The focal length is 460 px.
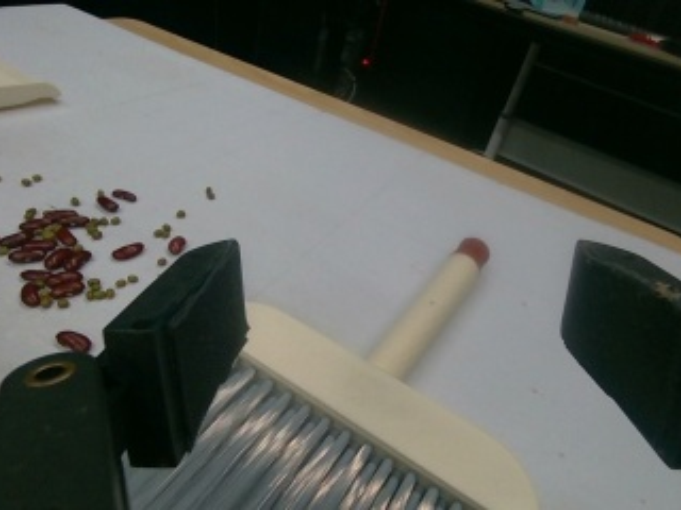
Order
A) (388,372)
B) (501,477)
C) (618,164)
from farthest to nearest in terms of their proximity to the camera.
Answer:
(618,164) → (388,372) → (501,477)

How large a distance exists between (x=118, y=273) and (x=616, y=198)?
1.700 metres

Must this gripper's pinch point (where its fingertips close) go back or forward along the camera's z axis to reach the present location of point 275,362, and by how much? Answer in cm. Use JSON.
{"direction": "forward", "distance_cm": 9.9}

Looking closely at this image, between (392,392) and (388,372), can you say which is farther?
(388,372)

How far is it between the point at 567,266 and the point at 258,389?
25.6cm

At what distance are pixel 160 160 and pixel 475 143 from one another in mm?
1599

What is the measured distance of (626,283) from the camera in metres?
0.076

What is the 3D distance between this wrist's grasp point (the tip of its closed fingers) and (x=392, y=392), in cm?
10.7

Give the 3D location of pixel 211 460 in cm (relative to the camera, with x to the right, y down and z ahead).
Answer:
(-4.9, 7.9, 18.1)

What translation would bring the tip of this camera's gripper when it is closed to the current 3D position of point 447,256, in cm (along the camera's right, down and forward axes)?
(6.1, -0.6, 21.4)

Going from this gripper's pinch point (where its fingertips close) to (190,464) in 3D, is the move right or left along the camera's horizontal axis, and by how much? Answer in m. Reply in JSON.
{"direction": "left", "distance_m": 0.072}

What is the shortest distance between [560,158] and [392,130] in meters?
1.292

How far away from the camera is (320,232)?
318mm

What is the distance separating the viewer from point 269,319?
0.229 metres

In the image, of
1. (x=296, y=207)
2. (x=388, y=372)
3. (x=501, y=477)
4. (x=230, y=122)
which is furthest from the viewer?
(x=230, y=122)

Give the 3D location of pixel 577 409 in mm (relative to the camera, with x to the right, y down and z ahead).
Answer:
(125, 81, 236)

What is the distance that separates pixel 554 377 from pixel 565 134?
1530mm

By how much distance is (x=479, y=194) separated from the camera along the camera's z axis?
411 mm

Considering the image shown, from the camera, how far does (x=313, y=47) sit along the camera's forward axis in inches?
67.62

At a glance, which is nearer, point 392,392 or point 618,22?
point 392,392

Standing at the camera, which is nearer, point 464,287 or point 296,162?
point 464,287

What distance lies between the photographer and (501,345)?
26.3 centimetres

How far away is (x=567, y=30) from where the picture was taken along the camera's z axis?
0.974 meters

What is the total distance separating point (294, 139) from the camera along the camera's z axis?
0.428 m

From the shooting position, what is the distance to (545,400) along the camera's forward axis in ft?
0.777

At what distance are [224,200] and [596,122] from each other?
1.530 metres

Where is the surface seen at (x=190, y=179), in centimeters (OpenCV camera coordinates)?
(-10.8, -5.5, 34.0)
